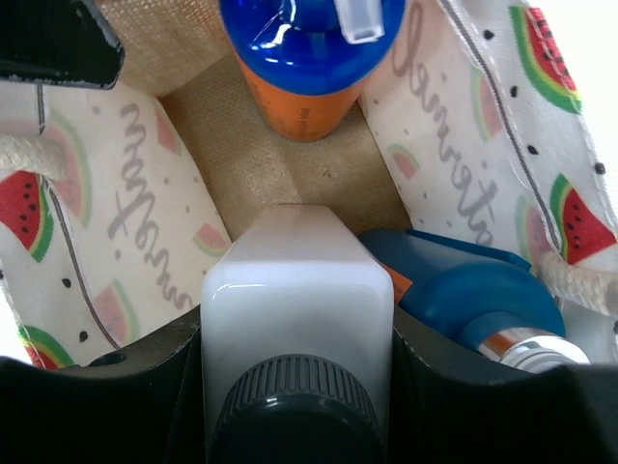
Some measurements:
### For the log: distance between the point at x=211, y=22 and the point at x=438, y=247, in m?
0.125 metres.

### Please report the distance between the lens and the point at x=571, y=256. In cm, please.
11.1 centimetres.

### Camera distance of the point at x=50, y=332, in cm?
10.2 centimetres.

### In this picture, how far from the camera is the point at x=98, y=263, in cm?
13.1 centimetres.

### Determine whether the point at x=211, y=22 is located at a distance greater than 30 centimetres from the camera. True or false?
False.

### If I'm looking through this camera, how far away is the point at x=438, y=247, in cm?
15.3 centimetres.

